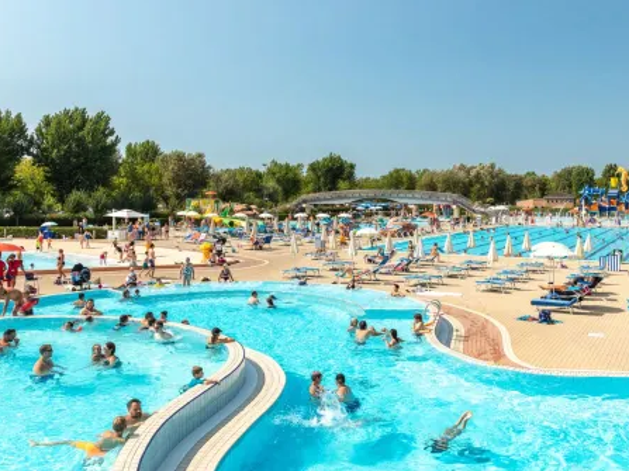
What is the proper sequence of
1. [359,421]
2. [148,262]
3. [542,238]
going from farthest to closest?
[542,238] → [148,262] → [359,421]

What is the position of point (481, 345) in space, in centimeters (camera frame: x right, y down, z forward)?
(381, 249, 1282)

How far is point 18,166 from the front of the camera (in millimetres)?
52090

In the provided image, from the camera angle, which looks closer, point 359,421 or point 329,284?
point 359,421

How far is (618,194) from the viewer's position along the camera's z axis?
63.0m

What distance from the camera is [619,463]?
313 inches

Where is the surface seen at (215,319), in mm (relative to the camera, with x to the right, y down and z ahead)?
(-2916, 2505, 17266)

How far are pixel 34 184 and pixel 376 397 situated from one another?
161 feet

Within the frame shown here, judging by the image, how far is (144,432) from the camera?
7590 mm

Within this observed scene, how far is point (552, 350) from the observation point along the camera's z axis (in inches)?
478

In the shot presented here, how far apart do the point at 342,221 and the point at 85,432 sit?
45112mm

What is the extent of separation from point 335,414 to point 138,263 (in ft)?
62.6

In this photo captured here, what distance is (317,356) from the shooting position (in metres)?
13.4

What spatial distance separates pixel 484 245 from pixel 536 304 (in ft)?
72.9

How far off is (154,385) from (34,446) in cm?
281

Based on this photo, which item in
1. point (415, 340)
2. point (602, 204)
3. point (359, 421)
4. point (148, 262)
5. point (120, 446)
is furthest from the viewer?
point (602, 204)

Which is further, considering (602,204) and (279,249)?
(602,204)

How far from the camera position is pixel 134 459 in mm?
6972

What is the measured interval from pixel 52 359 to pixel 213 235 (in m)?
24.1

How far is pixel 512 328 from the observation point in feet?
46.4

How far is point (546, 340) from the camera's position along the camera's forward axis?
510 inches

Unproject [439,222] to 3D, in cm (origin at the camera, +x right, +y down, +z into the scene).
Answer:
(1180, -119, 5271)

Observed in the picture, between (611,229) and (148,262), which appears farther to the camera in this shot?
(611,229)
